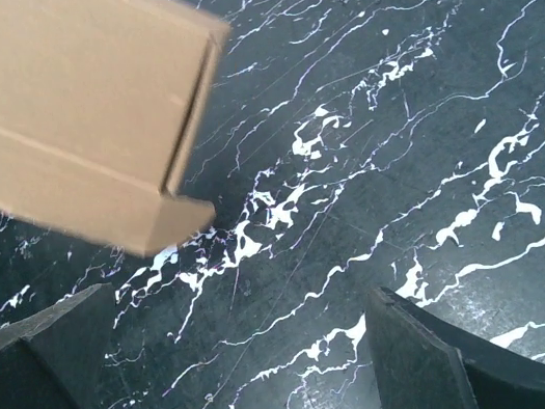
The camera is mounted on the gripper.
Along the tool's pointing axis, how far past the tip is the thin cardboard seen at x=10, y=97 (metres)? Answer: 0.127 metres
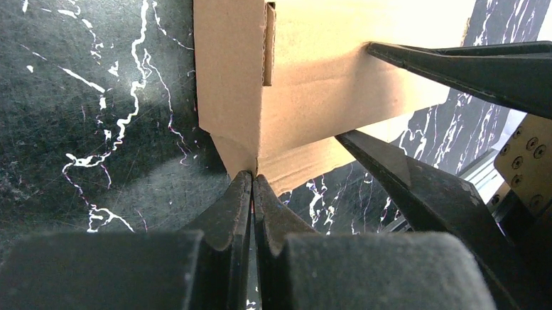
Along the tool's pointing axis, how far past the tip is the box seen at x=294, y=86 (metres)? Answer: 0.018 metres
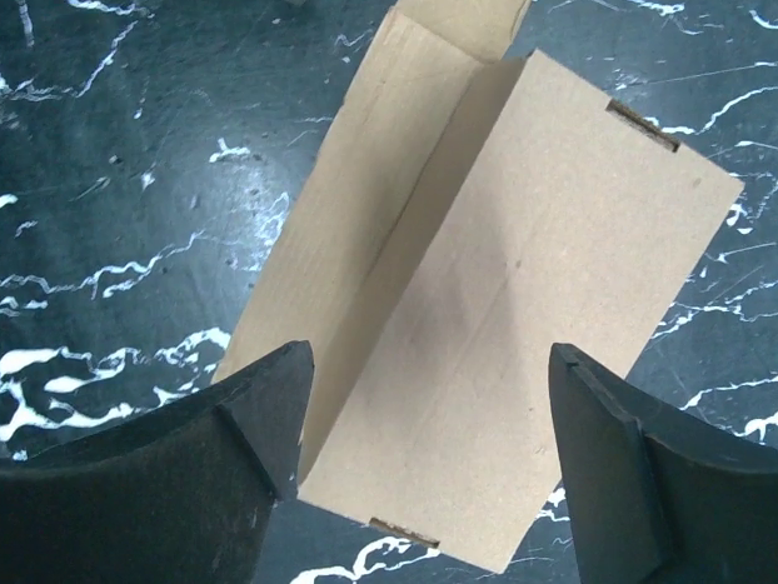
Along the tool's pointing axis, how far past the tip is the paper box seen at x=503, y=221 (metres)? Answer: 0.053 metres
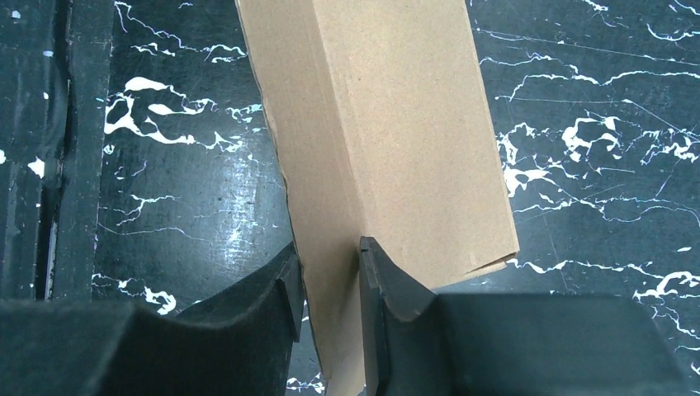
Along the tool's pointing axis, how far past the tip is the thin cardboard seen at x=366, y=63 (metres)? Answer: 0.070 metres
